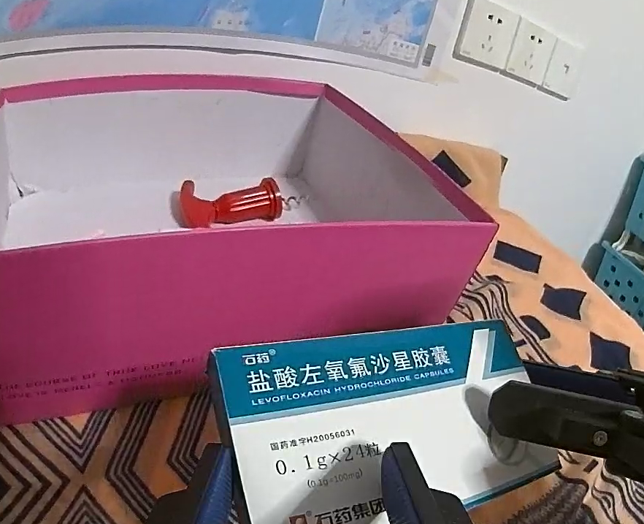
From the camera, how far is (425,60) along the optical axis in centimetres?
48.0

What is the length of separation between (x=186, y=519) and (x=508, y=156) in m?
0.656

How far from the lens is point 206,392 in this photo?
232 mm

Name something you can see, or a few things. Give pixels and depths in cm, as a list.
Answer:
- medicine carton (366, 433): 12.4 cm
- pink box (198, 308): 19.1 cm

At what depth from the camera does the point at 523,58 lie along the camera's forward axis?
51.6 centimetres

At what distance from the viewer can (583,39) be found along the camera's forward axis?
1.760ft

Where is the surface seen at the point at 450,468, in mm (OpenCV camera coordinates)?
(41, 62, 125)

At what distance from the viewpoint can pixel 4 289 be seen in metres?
0.139

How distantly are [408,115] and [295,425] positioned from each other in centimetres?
46.8

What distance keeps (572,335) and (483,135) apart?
31.9 cm

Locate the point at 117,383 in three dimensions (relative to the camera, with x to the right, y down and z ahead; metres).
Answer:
(-0.100, 0.056, 0.197)

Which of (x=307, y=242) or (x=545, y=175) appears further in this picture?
(x=545, y=175)

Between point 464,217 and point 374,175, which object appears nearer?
point 464,217

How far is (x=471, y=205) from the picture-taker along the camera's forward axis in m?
0.267

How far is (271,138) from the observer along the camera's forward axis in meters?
0.418

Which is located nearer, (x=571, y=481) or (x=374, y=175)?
(x=571, y=481)

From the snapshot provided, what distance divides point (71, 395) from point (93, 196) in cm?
21.7

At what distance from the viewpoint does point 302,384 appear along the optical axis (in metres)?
0.127
